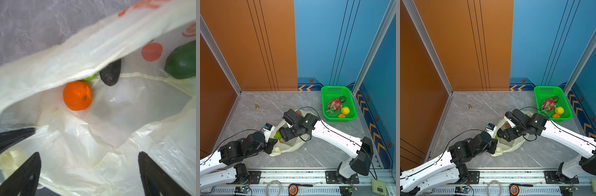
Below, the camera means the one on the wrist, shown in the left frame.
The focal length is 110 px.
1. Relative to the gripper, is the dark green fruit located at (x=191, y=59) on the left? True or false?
false
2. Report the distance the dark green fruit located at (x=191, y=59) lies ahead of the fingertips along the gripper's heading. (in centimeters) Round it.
The dark green fruit located at (x=191, y=59): 14 centimeters.
